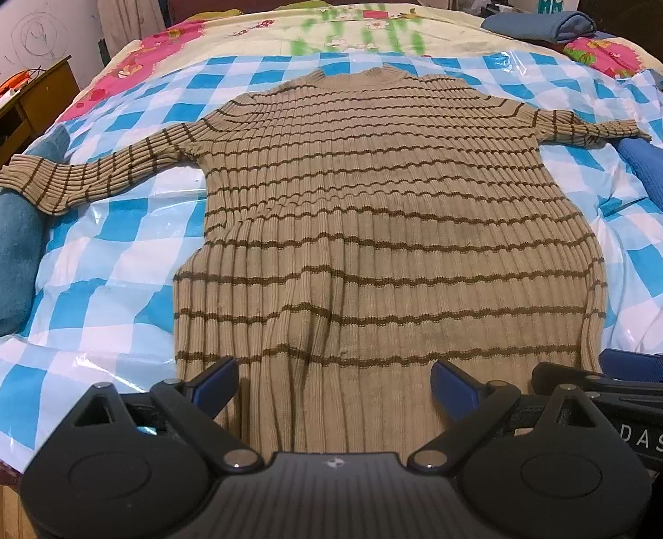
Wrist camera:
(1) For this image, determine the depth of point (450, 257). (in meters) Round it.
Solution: 0.22 meters, roughly.
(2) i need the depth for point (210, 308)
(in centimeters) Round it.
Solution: Point (210, 308) sits about 19 centimeters away.
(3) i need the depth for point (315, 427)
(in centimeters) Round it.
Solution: Depth: 15 centimeters.
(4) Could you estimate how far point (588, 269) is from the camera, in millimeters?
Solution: Roughly 197 millimeters.
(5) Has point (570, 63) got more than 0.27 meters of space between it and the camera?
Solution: yes
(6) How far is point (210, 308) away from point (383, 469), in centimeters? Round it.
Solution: That's roughly 15 centimeters.
